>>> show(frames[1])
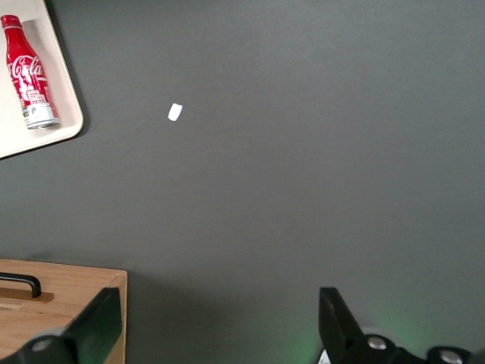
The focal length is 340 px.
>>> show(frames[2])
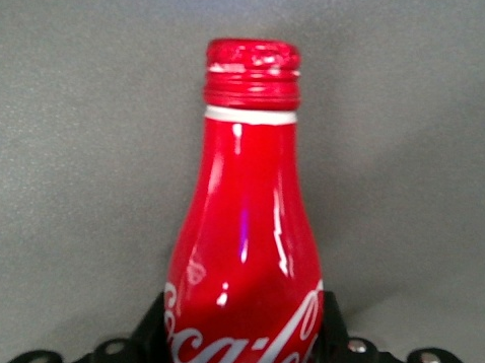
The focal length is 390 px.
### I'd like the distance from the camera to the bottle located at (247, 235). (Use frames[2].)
4.4 inches

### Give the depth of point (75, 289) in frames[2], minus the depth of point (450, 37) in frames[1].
-16.4 inches

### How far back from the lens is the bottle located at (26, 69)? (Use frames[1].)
21.8 inches

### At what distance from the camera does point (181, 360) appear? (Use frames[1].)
26.5 inches

